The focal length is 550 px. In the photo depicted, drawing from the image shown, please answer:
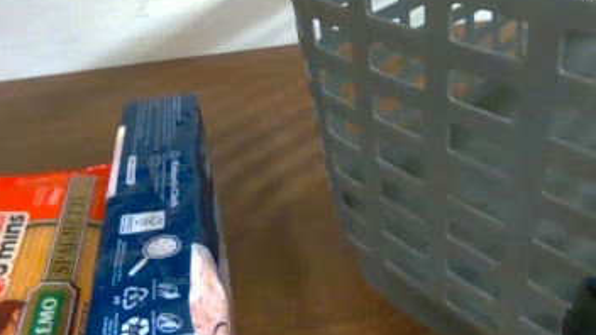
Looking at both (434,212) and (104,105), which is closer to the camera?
(434,212)

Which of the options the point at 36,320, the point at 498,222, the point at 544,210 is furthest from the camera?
the point at 36,320

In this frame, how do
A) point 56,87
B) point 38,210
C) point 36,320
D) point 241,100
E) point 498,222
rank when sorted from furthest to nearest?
point 56,87 → point 241,100 → point 38,210 → point 36,320 → point 498,222

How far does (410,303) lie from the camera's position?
0.985ft

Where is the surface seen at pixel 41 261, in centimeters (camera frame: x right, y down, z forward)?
(-14.7, 5.3, 32.1)

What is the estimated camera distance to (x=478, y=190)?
7.83 inches

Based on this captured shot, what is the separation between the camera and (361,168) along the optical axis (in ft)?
0.828

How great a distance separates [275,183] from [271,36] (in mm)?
259

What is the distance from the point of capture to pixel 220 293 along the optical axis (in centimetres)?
25.4

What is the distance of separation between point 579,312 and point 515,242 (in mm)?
106

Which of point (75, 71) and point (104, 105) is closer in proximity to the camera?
point (104, 105)

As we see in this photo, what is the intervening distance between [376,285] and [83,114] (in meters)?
0.351

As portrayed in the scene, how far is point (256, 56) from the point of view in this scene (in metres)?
0.609

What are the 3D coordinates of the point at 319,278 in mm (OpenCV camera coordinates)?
(13, 66, 340)

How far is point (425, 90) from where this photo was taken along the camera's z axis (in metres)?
0.188

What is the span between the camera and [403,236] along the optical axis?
0.257 meters

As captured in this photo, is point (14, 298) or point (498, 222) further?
point (14, 298)

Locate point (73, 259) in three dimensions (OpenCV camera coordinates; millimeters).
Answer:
(-130, 53, 324)

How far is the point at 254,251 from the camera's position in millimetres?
363

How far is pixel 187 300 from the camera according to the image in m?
0.236

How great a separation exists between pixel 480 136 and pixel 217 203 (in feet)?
0.728

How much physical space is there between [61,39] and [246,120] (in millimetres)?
250

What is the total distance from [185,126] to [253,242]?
0.291 feet
